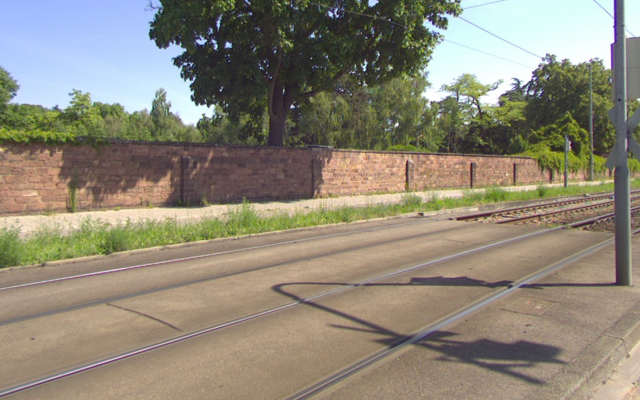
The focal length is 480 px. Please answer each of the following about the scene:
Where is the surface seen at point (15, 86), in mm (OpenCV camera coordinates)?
(-31777, -11414, 47253)

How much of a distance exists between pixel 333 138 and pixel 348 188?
5210 centimetres

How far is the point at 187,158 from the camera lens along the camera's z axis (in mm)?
15462

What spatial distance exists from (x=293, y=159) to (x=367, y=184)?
16.3 feet

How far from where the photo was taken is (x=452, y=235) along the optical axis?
1002 cm

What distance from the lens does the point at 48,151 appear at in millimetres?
12244

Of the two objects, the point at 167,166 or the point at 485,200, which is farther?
the point at 485,200

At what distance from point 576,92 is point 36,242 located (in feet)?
234

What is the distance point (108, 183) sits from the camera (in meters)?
13.5

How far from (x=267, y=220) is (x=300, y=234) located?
43.1 inches

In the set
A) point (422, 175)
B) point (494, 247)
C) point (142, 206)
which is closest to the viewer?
point (494, 247)

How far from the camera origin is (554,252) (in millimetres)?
8348

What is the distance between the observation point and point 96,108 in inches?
2866

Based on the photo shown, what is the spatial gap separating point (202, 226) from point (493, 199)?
13592mm

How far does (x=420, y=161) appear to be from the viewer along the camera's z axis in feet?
84.9

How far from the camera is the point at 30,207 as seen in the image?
1196 centimetres

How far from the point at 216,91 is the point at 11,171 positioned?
705 cm

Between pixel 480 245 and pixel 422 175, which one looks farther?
pixel 422 175

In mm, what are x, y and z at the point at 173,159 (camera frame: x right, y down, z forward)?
(-4682, -1238, 14928)

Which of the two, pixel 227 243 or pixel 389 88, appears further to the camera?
pixel 389 88

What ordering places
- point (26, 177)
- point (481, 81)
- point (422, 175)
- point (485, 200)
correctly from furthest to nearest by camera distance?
1. point (481, 81)
2. point (422, 175)
3. point (485, 200)
4. point (26, 177)

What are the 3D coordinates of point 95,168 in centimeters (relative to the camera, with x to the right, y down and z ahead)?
(-640, -84, 1322)

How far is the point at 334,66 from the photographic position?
653 inches
